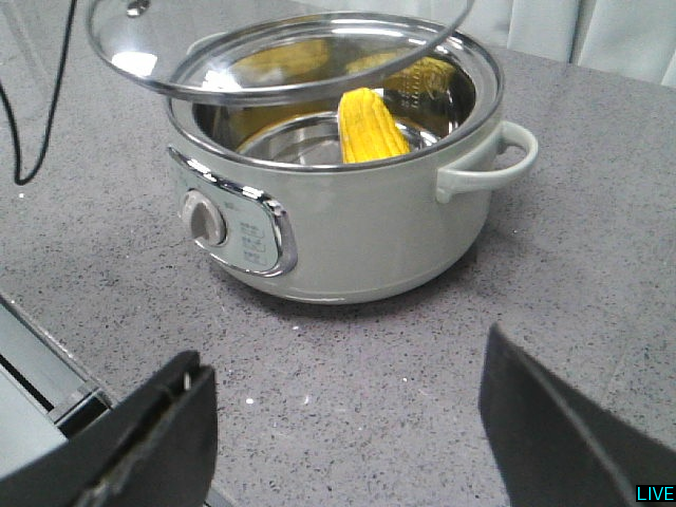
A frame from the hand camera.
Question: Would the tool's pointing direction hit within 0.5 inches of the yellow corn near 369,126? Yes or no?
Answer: no

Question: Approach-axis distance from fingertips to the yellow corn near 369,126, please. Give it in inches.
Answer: Along the gripper's pointing direction, the yellow corn near 369,126 lies ahead of the fingertips by 12.0 inches.

